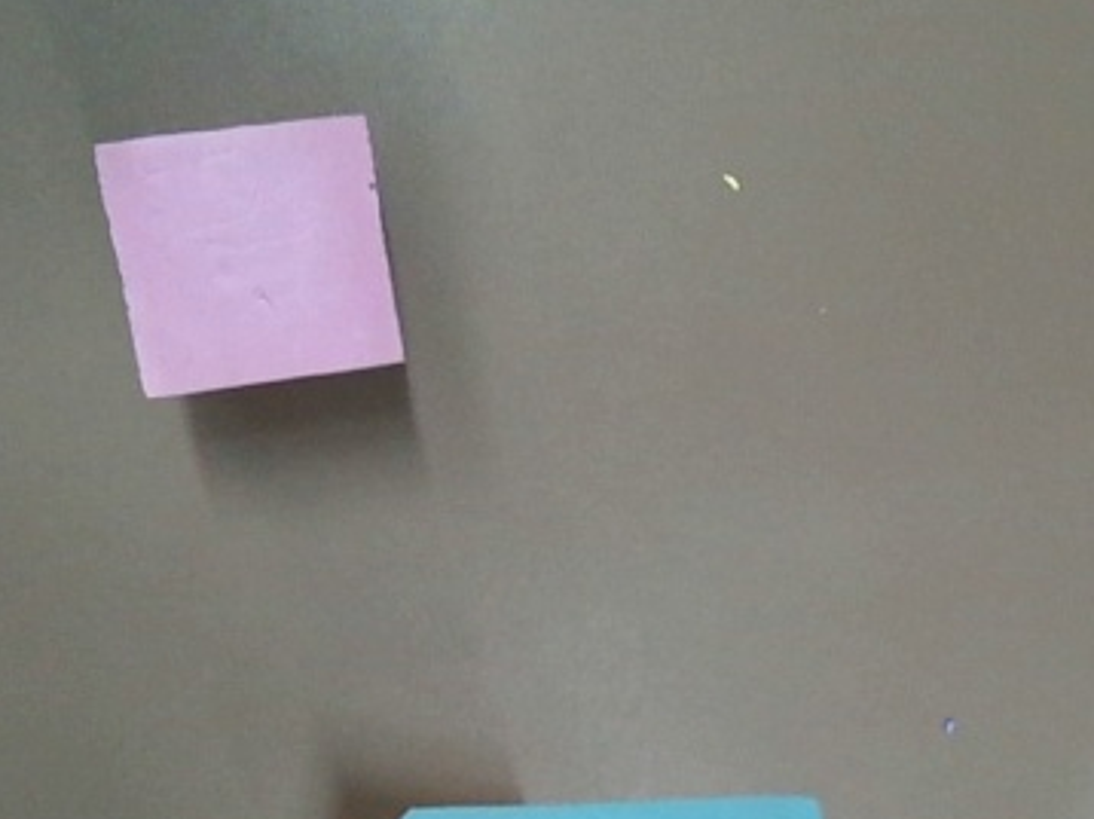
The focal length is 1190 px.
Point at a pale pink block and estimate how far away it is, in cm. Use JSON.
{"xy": [249, 242], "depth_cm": 28.1}
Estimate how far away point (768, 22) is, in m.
0.35
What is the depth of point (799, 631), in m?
0.40
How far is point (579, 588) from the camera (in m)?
0.38
